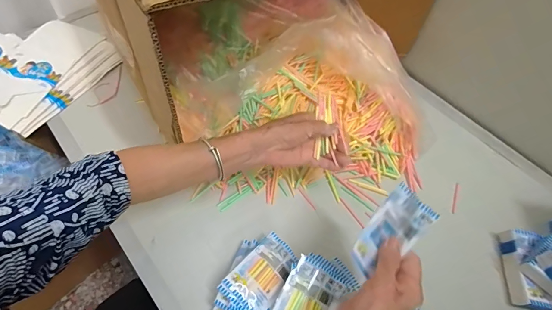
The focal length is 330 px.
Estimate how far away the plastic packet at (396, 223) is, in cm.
35.6
